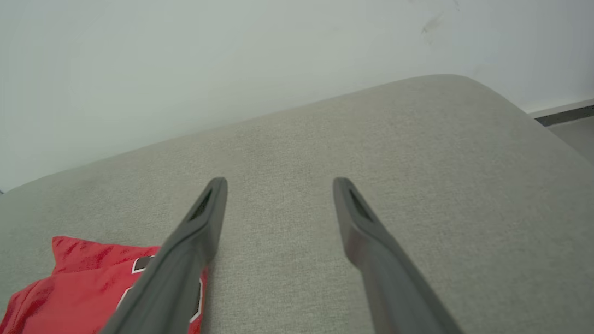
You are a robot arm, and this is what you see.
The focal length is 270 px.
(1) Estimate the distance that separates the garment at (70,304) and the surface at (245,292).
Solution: 18.1 cm
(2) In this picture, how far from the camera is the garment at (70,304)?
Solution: 24.4 cm
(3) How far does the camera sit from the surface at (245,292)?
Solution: 24.6 cm
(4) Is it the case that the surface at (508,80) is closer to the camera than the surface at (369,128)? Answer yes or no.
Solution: No
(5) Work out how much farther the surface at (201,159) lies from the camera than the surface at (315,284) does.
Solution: 18.5 cm
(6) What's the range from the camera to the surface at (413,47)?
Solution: 62.4 cm
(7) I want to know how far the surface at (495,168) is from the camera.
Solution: 29.6 cm
